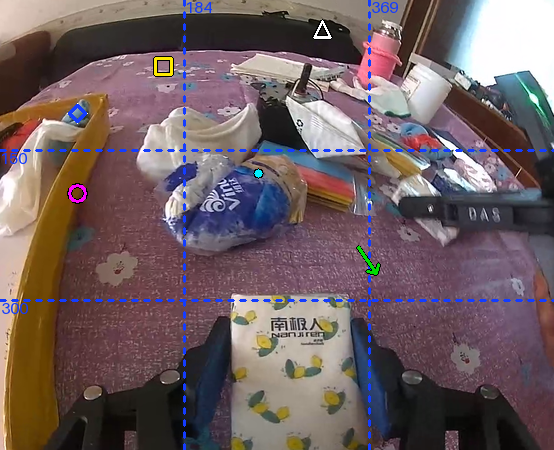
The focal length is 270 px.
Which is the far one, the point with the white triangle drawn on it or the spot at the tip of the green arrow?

point with the white triangle drawn on it

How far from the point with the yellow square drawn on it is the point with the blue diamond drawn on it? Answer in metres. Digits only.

0.37

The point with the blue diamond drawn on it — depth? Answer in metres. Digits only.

0.17

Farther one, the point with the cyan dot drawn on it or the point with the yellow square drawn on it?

point with the yellow square drawn on it

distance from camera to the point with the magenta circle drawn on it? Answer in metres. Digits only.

0.15

